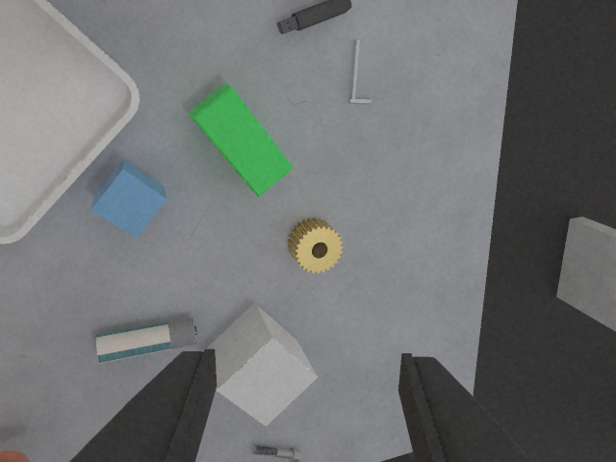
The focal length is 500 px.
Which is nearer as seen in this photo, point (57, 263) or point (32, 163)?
point (32, 163)

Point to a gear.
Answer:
[320, 251]

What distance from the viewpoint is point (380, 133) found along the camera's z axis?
39.5cm

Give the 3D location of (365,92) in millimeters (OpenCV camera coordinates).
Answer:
(43, -105, 380)

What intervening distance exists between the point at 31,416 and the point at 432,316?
1.141 ft

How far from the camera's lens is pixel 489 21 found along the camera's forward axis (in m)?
0.394

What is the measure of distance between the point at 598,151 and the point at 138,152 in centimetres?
165.7

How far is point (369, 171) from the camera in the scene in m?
0.403

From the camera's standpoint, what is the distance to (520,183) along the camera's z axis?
60.83 inches

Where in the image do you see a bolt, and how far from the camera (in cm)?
[277,452], 45.8 cm

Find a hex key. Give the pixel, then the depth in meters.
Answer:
[353,80], 0.369 meters

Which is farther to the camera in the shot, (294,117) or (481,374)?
(481,374)

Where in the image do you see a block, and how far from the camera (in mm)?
(241, 139), 331 mm

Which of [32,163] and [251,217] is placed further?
[251,217]

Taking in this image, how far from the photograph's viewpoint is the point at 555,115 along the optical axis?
1.504m

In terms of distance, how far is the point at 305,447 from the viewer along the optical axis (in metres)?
0.480

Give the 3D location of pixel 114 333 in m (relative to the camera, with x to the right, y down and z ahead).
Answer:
(-0.142, 0.075, 0.366)

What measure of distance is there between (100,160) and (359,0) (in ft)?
0.693

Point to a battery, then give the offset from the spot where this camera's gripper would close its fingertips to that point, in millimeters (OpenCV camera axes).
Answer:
[145, 340], offset (-119, 47, 247)

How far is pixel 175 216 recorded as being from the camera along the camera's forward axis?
36.3cm

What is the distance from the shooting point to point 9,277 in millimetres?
340

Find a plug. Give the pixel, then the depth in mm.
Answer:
(314, 15), 337 mm

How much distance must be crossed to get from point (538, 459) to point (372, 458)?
6.292 feet
